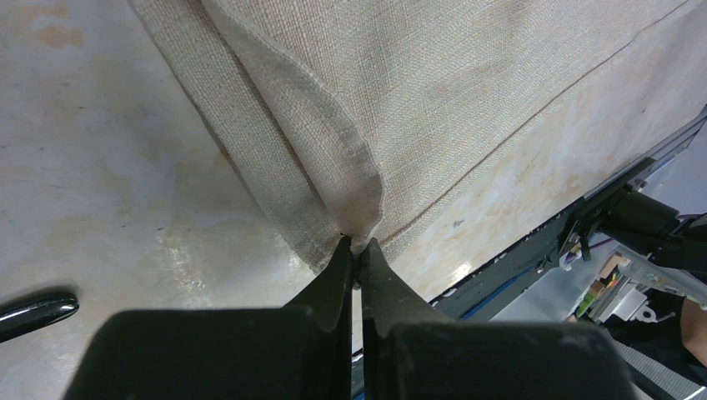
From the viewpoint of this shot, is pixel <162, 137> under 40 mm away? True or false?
false
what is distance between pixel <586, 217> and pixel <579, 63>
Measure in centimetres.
24.5
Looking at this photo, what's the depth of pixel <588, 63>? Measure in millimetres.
221
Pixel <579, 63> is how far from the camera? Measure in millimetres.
214
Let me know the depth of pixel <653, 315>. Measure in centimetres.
117.2
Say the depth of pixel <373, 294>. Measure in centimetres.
8.8
